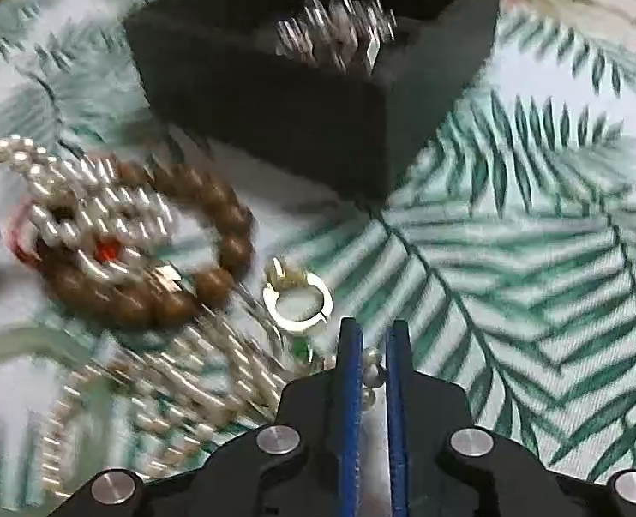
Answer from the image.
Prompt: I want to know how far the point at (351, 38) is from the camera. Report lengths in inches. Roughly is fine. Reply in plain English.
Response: I'd say 9 inches.

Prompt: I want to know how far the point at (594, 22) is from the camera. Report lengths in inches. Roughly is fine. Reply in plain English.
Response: I'd say 33 inches.

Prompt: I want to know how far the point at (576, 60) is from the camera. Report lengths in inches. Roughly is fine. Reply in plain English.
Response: I'd say 10 inches.

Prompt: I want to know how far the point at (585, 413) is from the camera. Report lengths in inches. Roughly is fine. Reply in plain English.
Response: I'd say 5 inches.

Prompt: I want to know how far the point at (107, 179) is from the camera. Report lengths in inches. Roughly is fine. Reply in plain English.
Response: I'd say 7 inches.

